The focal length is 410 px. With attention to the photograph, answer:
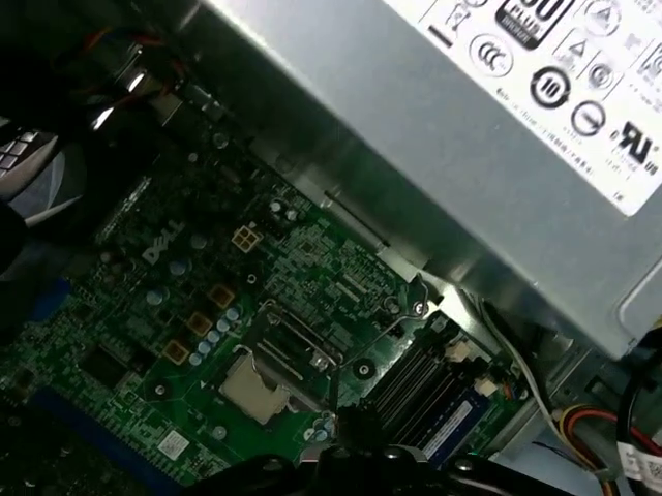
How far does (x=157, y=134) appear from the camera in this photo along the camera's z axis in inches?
6.85

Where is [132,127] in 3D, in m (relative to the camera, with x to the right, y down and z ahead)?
(-0.083, -0.053, 0.171)

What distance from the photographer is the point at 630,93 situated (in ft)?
0.220

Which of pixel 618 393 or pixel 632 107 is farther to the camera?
pixel 618 393

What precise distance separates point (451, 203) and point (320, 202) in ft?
0.488

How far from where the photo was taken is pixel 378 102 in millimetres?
66

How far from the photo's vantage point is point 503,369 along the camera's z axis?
0.215 metres

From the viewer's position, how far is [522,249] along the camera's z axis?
2.69 inches

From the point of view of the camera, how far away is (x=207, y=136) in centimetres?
20.1

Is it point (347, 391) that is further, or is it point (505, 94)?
point (347, 391)

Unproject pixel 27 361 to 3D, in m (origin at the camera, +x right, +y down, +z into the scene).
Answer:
(-0.155, 0.055, 0.206)

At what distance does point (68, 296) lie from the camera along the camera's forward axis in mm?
204

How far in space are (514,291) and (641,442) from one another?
0.147 meters

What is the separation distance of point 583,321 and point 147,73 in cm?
17.8

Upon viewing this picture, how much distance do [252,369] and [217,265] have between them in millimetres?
55

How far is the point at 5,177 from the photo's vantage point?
4.58 inches

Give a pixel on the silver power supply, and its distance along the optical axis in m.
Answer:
(465,155), 0.067 m

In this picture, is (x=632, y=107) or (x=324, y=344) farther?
(x=324, y=344)
